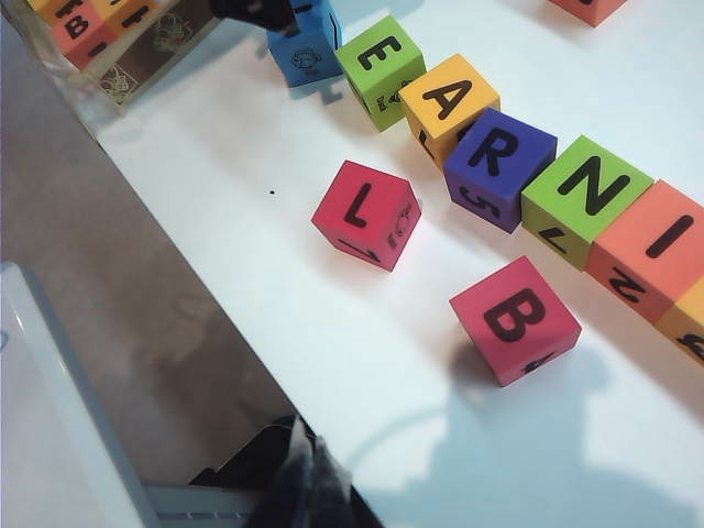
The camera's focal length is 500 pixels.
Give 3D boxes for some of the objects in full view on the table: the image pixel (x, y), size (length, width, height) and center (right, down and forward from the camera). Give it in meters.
- green letter block: [587, 187], [0.055, 0.048, 0.051], [0.140, -0.034, 0.308] m
- blue letter block: [486, 174], [0.055, 0.053, 0.051], [0.099, -0.057, 0.332] m
- red letter block: [370, 215], [0.054, 0.052, 0.051], [0.014, -0.029, 0.350] m

